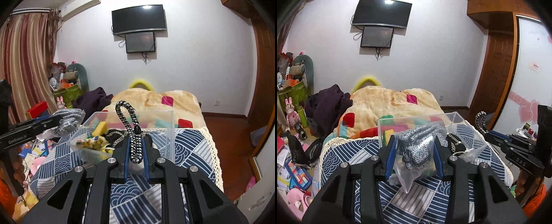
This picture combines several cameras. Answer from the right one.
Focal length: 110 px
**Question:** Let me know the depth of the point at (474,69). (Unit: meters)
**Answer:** 1.889 m.

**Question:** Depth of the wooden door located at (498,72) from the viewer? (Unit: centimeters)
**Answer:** 145.7 cm.

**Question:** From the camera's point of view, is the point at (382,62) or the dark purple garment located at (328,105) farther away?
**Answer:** The point at (382,62).

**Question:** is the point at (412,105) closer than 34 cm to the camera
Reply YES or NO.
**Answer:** NO.

